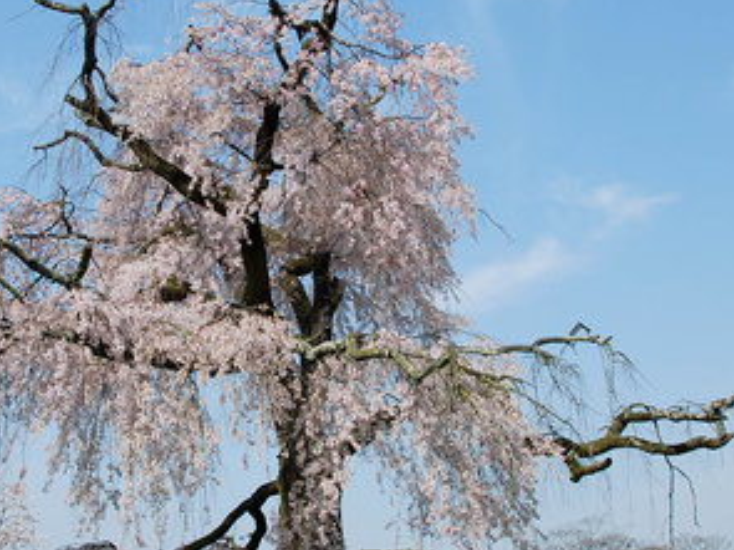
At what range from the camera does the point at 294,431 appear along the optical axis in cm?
1302

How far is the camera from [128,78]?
14.8 metres

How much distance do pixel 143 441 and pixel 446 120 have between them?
18.7ft

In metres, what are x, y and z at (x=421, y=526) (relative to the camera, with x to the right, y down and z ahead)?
(0.65, 3.02, 12.64)

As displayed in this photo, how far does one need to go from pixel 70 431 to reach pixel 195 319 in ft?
6.90

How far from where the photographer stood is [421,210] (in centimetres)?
1483

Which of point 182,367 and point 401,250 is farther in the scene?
point 401,250

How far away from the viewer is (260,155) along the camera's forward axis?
14.1 meters

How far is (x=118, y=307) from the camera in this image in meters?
12.1

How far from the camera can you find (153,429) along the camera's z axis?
1186 centimetres

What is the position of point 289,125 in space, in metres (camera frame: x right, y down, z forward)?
(-1.04, -2.01, 14.03)

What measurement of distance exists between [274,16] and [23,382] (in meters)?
5.77

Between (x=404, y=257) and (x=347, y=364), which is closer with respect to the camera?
(x=347, y=364)

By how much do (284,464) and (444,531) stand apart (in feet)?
8.09

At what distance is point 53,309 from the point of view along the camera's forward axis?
1198 cm

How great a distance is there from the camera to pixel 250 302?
46.9ft

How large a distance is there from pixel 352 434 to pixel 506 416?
5.84ft

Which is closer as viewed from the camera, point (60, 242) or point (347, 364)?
point (347, 364)

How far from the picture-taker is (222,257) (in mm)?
14813

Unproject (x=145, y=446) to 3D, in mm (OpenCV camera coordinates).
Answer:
(-2558, 1980, 11920)

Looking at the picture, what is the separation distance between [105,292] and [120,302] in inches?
15.9
